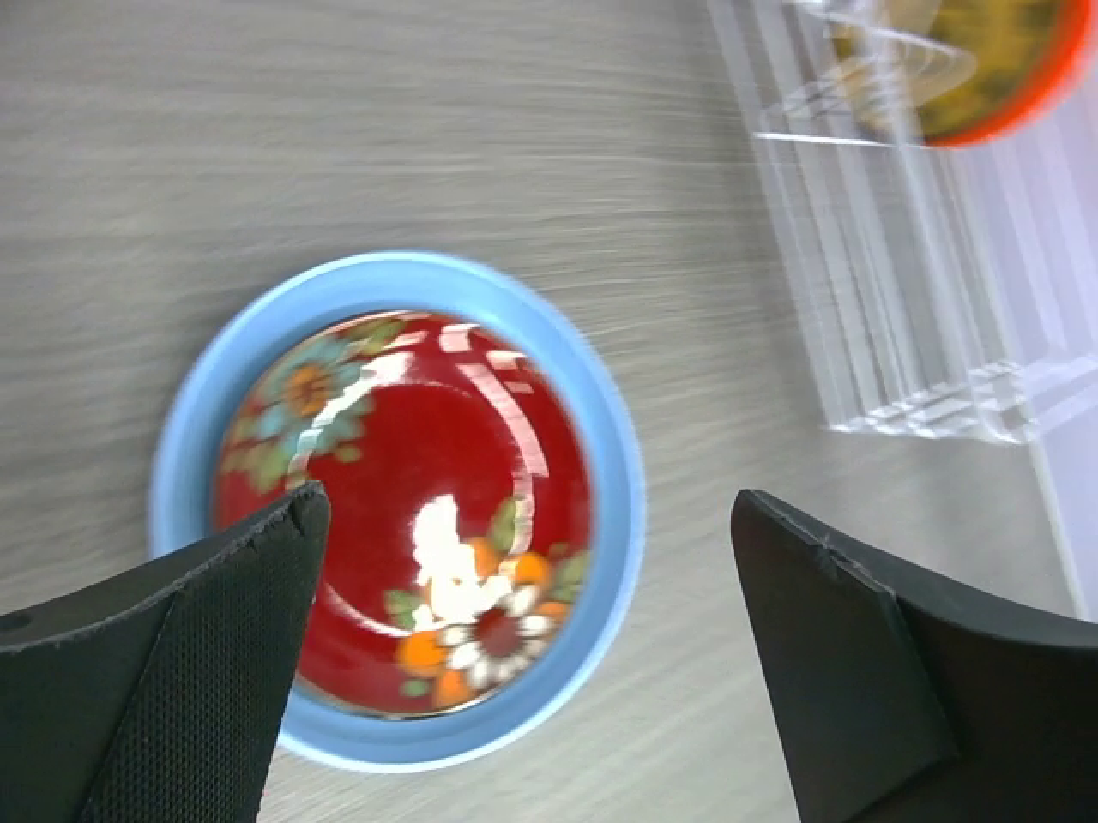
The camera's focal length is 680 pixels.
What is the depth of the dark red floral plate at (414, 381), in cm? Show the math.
Actual size ≈ 19.4 cm
Edge pixels: (267, 295), (550, 712)
Apparent size = √((550 - 267)² + (712 - 295)²) = 504 px
Distance = focal length × actual size / apparent size = 680 × 19.4 / 504 = 26.2 cm
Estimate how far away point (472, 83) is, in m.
0.337
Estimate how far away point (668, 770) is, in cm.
33.2
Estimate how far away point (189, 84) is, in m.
0.263
